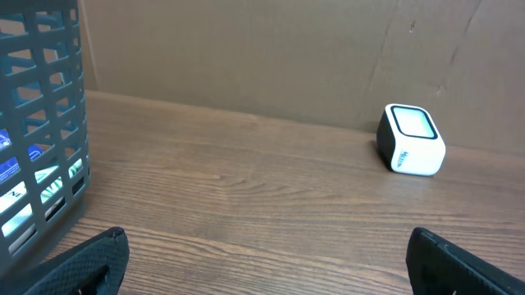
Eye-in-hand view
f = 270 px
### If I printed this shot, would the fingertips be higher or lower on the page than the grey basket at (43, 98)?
lower

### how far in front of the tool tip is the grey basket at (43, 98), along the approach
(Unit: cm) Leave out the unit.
12.7

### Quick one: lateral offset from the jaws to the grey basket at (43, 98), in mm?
left: 169

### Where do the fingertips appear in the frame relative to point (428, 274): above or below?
above

